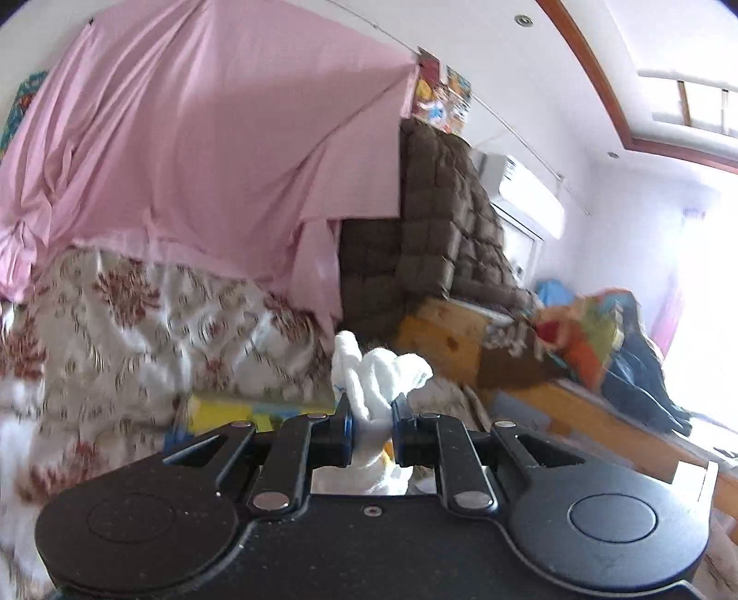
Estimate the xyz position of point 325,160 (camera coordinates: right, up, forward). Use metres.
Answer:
(-0.144, 0.476, 0.956)

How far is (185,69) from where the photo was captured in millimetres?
739

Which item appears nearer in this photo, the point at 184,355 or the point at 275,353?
the point at 184,355

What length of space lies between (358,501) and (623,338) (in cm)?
82.9

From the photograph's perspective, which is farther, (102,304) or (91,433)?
(102,304)

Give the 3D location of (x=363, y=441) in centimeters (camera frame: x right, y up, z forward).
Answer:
(-0.4, -4.5, 12.2)

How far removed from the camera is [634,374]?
58.7 centimetres

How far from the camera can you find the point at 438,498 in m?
0.06

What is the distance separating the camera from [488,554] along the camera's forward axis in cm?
4.6

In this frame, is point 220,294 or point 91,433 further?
point 220,294

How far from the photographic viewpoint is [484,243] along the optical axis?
102.0 cm

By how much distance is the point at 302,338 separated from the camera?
0.78m

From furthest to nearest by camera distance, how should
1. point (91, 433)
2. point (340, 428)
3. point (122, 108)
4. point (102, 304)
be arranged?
point (122, 108) → point (102, 304) → point (91, 433) → point (340, 428)

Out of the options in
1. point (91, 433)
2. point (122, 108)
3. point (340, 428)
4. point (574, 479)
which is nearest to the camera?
point (574, 479)

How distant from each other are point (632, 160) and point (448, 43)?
6.886ft

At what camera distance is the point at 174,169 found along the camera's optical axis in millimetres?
820

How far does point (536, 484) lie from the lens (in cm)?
6.2

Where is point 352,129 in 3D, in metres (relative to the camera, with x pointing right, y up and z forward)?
(-0.069, 0.601, 0.976)

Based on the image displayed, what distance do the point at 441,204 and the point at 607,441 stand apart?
2.187 feet

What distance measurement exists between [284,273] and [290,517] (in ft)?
3.16

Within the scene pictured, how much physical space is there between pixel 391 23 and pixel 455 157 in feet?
2.94

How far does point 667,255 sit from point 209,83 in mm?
3409

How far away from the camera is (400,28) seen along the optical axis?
115.1 centimetres
